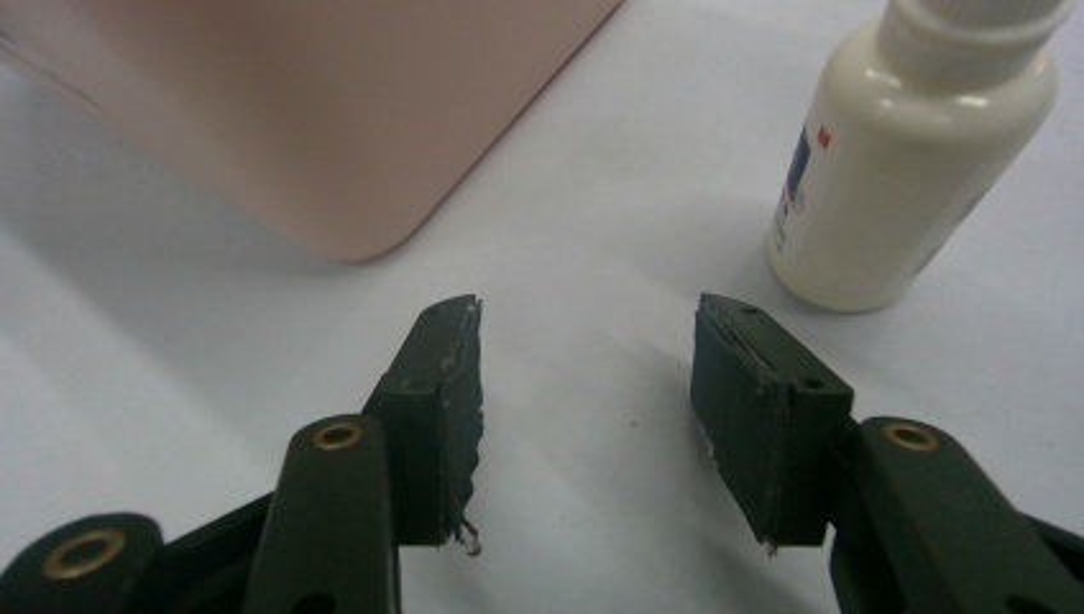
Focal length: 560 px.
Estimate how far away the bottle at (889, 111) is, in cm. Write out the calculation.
Physical span ≈ 3.2 cm
Endpoints: (829, 61), (985, 192)
Span in the image = √((985 - 829)² + (192 - 61)²) = 204 px
Depth = focal length × physical span / span in the image = 560 × 3.2 / 204 = 8.8 cm
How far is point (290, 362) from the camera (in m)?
0.137
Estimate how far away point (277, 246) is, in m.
0.155
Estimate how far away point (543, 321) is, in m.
0.131
